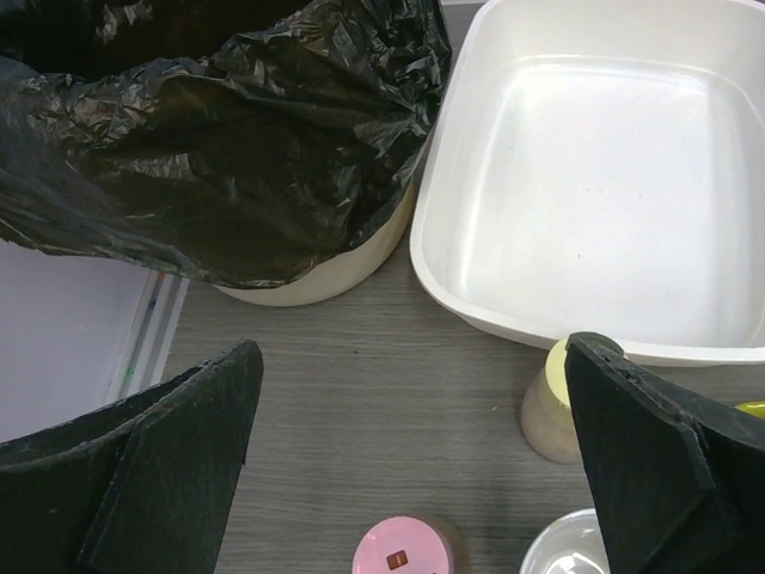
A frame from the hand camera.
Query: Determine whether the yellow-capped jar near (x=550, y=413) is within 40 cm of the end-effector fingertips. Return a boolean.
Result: True
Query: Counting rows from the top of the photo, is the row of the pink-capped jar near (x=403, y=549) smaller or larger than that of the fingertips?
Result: The row number is larger for the pink-capped jar near (x=403, y=549).
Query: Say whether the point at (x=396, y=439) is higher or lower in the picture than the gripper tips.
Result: In the picture, the point at (x=396, y=439) appears lower than the gripper tips.
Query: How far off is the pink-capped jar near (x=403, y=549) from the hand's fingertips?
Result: It measures 14.5 cm.
